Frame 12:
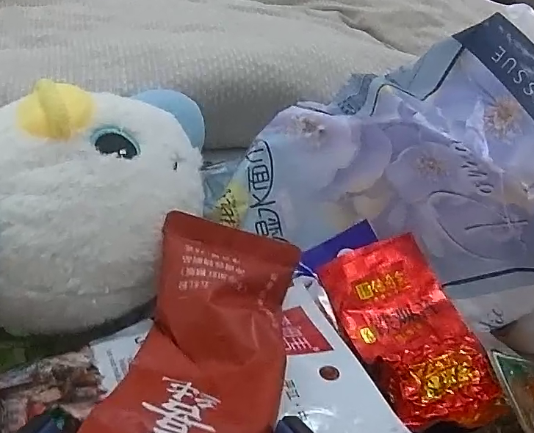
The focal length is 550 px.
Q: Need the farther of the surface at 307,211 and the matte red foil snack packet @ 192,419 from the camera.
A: The more distant is the surface at 307,211.
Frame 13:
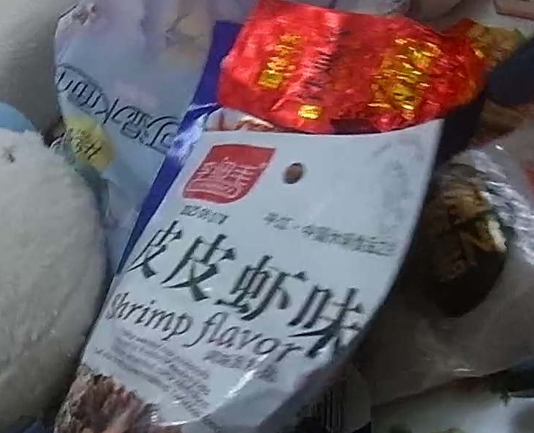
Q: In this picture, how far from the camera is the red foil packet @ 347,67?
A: It's 19.4 cm away.
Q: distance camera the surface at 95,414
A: It's about 14.2 cm away.
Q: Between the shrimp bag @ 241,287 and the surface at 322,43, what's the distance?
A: About 10.6 cm, straight-line.
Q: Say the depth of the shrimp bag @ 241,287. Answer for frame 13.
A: It's 15.1 cm away.
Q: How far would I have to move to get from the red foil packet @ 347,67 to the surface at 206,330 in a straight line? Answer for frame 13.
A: roughly 10.8 cm
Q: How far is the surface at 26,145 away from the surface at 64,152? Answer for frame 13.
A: Looks like 1.6 cm.
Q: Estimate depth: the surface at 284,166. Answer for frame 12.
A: Roughly 26.8 cm from the viewpoint.
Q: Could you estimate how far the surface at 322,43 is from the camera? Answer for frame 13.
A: Around 20.5 cm.
